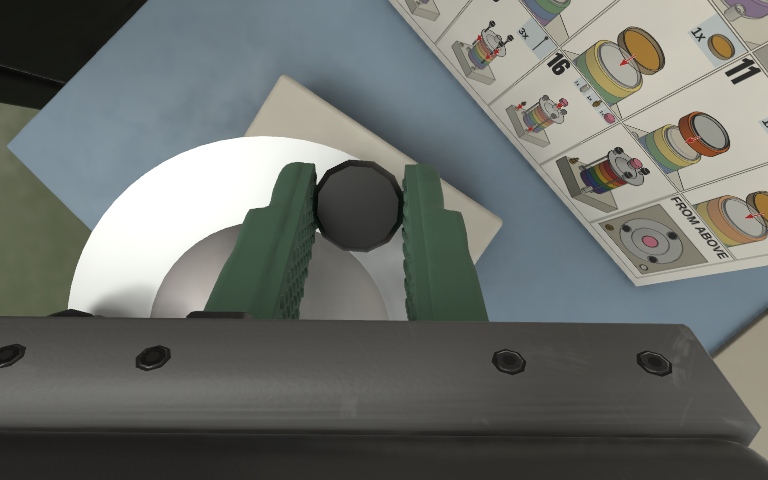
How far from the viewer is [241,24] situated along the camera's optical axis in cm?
42.4

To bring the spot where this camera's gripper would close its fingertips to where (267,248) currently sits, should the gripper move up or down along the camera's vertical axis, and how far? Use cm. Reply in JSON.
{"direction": "down", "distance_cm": 1.8}

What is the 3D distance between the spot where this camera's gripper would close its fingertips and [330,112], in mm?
223

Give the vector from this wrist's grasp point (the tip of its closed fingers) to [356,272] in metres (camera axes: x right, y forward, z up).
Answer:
(-0.003, 0.031, -0.028)

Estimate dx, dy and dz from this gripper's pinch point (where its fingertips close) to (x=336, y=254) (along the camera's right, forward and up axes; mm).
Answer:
(-11, 29, -21)

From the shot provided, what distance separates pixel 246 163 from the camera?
190 mm

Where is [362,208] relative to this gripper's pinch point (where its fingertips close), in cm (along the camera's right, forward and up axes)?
(0.1, -1.7, -0.7)

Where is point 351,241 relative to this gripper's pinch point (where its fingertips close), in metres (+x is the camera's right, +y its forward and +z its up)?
(-0.002, -0.016, -0.016)

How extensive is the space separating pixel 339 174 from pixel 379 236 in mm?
21

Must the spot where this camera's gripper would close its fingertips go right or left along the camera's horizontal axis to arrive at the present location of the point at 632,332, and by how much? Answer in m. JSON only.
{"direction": "right", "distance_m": 0.046}

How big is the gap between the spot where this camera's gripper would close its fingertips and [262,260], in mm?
58

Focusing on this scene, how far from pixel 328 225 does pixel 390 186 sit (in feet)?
0.07

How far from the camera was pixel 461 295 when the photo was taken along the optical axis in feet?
0.34

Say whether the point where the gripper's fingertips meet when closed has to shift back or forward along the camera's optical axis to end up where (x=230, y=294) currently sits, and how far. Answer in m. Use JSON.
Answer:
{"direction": "back", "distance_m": 0.061}

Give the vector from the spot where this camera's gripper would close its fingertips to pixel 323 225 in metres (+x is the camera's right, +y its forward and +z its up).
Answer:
(-0.010, -0.016, -0.012)

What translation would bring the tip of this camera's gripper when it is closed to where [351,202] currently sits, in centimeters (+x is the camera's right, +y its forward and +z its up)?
(-0.2, -1.7, -0.5)

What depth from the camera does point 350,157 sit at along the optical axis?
0.19m

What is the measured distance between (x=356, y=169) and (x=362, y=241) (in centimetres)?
2.1

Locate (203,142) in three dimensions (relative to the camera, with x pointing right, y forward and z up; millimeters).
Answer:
(-157, 437, 85)

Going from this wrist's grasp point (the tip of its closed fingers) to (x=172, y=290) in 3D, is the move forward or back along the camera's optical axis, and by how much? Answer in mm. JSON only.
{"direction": "forward", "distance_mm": 29}
